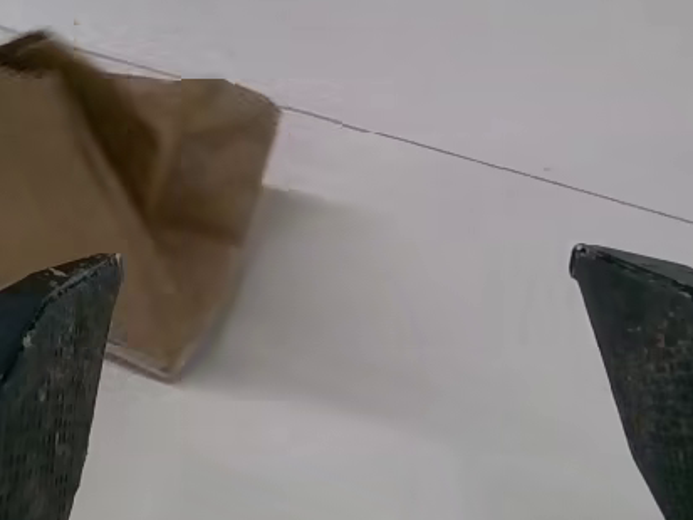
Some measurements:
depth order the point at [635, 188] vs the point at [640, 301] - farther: point at [635, 188]
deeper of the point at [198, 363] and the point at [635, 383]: point at [198, 363]
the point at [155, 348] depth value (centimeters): 21.9
